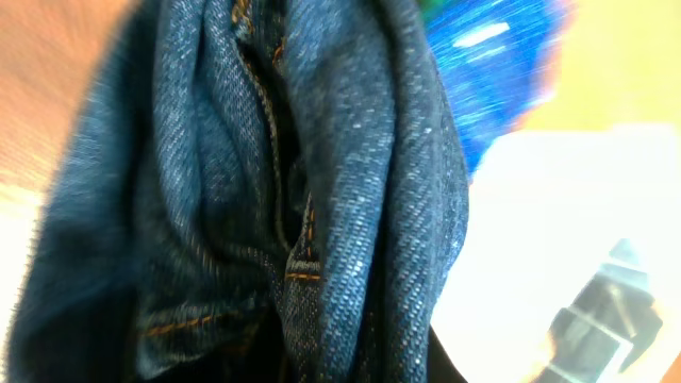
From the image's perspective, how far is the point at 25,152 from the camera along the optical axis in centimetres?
23.2

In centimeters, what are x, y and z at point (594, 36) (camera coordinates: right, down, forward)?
(32.7, -20.3, 44.4)

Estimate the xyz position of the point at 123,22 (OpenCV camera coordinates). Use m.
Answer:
(-0.149, -0.116, 0.233)

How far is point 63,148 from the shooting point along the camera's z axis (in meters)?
0.241

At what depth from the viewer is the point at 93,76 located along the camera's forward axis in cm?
23.8

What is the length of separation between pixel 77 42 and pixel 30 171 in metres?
0.094

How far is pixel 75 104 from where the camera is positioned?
9.36 inches

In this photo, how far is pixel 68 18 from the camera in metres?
0.226

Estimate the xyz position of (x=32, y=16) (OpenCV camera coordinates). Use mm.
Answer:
(-198, -113, 219)

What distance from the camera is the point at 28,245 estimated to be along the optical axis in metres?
0.244

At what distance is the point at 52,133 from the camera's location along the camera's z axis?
237mm

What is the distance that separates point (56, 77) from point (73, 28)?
0.035 metres

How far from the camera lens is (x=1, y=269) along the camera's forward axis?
0.241 meters

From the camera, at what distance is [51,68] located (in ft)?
0.750
